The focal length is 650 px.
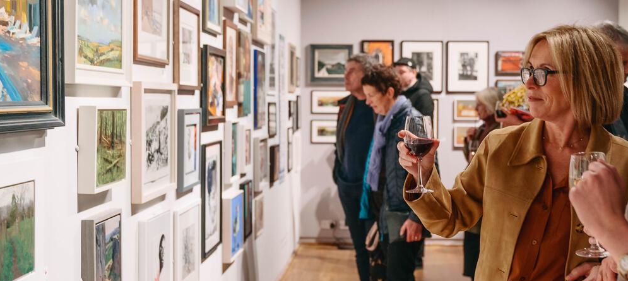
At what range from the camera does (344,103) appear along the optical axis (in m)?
5.29

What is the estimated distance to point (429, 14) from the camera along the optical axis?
7.53 m

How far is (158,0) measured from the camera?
244cm

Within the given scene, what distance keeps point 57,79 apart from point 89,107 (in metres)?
0.24

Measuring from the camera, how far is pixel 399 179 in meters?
3.57

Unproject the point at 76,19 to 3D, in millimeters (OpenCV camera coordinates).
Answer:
(-630, -323, 1749)

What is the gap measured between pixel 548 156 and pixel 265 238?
3.43 metres

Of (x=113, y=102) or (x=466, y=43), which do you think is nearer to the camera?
(x=113, y=102)

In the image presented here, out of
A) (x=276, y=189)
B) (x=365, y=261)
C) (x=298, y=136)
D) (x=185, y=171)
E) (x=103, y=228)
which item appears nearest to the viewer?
(x=103, y=228)

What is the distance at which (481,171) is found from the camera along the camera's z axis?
6.60ft

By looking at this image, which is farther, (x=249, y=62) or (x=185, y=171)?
(x=249, y=62)

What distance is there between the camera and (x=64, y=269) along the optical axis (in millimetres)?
1790

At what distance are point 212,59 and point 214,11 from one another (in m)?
0.26

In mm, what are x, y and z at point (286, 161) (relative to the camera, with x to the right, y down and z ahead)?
(-259, 196, 6187)

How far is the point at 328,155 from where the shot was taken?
25.0ft

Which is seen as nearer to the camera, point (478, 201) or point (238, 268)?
point (478, 201)

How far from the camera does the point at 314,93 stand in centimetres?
758

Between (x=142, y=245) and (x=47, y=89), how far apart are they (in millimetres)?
912

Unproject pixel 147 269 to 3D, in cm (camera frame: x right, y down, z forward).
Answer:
(-59, 46, 237)

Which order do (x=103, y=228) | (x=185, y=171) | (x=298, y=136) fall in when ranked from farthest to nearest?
(x=298, y=136), (x=185, y=171), (x=103, y=228)

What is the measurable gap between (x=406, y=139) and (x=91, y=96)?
937 mm

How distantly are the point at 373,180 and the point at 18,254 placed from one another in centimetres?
258

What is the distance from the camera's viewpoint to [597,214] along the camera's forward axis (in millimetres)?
1132
